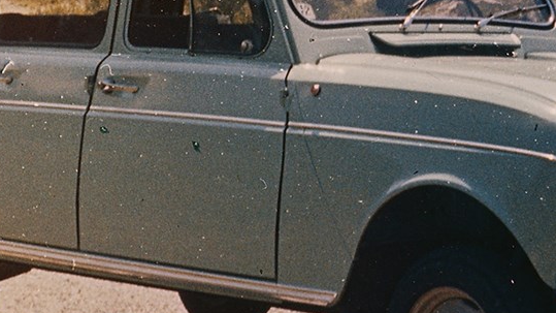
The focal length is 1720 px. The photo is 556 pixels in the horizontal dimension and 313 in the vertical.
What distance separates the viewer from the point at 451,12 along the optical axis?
6.93 meters

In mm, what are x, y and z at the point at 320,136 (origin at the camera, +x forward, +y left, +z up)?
(6177, -152, 70)

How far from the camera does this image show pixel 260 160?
20.9 feet

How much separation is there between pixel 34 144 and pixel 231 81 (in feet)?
3.90

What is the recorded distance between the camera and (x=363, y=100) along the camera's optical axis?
608 centimetres

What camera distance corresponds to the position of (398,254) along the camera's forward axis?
625cm

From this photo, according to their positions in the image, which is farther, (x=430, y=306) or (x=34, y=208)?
(x=34, y=208)

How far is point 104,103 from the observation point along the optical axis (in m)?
7.01

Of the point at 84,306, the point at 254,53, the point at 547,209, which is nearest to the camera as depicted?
the point at 547,209

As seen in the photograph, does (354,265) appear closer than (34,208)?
Yes

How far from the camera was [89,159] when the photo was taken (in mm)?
7053

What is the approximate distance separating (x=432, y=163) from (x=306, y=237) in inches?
26.6

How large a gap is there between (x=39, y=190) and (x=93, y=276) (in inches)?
17.6

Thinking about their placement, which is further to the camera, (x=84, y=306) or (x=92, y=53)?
(x=84, y=306)

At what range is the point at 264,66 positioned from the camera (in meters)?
6.48

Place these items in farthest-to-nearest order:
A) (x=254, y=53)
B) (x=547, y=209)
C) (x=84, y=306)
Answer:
(x=84, y=306) > (x=254, y=53) > (x=547, y=209)

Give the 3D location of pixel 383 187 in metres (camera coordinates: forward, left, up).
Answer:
(5.95, -0.36, -0.11)

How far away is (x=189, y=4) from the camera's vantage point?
272 inches

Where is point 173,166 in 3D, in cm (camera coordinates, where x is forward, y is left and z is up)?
(669, 40, -4)

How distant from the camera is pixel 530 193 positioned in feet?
18.0

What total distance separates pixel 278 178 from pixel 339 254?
40cm

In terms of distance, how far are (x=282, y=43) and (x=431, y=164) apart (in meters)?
0.97

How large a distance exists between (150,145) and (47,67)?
2.62 ft
